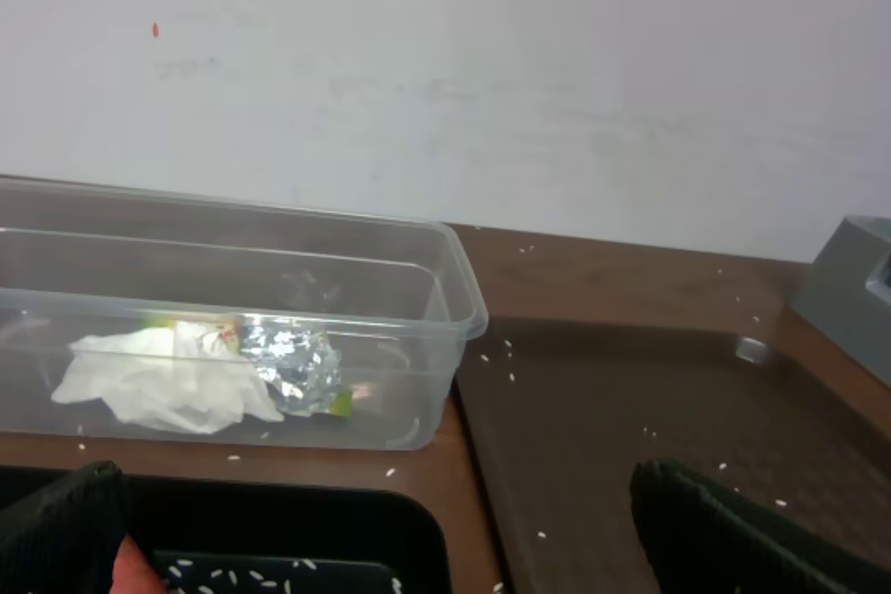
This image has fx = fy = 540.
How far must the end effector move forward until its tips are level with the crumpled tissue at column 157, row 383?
Roughly 15.9 cm
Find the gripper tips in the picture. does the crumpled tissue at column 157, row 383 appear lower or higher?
Higher
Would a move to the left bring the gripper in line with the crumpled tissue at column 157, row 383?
Yes
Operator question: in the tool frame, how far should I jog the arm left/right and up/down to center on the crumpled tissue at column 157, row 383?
11.7 cm to the left, then 9.0 cm down
